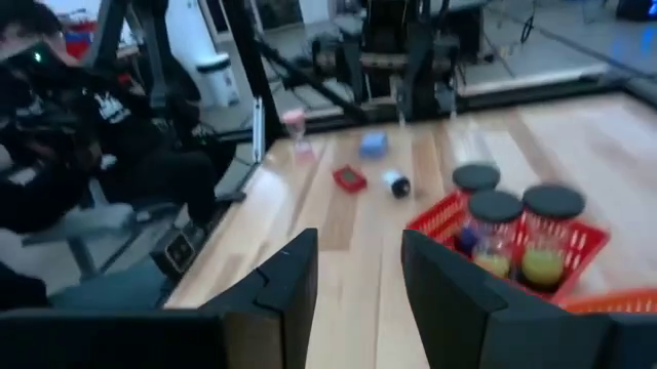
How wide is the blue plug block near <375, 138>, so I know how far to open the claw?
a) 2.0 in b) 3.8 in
a) 2.0 in

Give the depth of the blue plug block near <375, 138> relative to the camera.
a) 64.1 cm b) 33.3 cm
a) 64.1 cm

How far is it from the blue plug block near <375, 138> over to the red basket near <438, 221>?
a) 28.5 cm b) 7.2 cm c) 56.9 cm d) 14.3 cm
a) 28.5 cm

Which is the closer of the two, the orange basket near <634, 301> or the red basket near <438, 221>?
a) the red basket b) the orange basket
b) the orange basket

